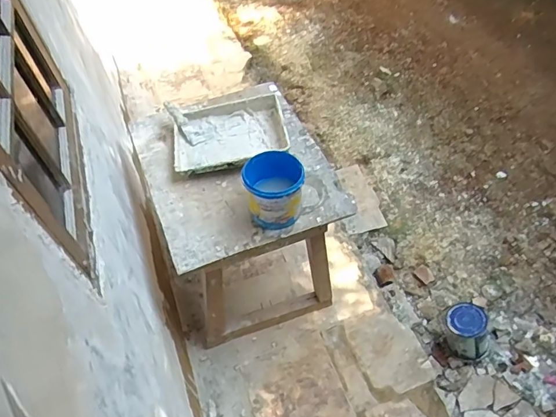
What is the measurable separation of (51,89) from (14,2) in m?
0.195

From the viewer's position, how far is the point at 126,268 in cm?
115.3

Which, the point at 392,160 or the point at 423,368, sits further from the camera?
the point at 392,160

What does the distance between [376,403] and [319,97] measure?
1852 millimetres

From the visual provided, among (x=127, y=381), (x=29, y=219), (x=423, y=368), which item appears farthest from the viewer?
(x=423, y=368)

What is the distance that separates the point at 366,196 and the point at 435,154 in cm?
52.3

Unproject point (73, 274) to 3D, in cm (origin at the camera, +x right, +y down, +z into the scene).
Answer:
(-33.9, 11.0, 79.5)

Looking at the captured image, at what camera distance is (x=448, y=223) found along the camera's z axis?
2.104 metres

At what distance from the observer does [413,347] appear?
157.6 centimetres

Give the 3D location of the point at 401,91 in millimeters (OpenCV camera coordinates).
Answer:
(762, -717, 2745)

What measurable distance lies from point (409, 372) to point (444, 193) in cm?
100.3

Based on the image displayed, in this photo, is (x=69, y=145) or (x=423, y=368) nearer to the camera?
(x=69, y=145)

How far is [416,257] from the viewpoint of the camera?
1999 mm

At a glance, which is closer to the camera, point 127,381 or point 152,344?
point 127,381

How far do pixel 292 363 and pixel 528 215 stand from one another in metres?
1.414

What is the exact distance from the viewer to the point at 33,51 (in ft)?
3.606

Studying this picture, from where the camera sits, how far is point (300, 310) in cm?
164.8

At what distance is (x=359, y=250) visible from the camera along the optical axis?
6.471 feet

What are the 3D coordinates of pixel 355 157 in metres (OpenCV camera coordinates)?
(0.419, -0.274, 2.412)

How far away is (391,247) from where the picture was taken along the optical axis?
203.3 cm

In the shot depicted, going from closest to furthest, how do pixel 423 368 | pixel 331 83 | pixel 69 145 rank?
pixel 69 145, pixel 423 368, pixel 331 83

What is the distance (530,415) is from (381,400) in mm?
566

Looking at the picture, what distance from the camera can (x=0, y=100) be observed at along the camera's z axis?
0.785 meters
